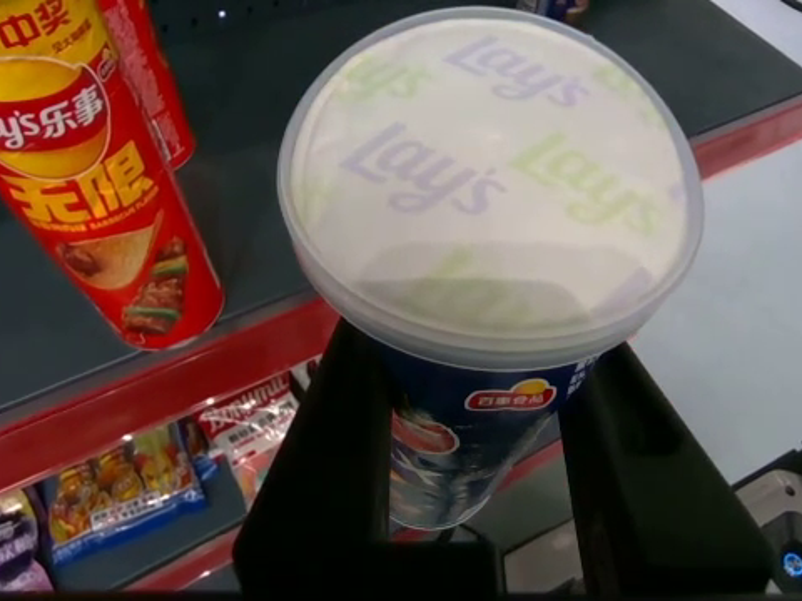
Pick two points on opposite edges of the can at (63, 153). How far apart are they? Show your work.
True size ≈ 6.4 cm
Edge pixels: (6, 201), (134, 96)
Size in the image = √((134 − 6)² + (201 − 96)²) = 166 px
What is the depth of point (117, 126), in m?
0.198
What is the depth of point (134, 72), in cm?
31.1
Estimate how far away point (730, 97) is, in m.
0.477
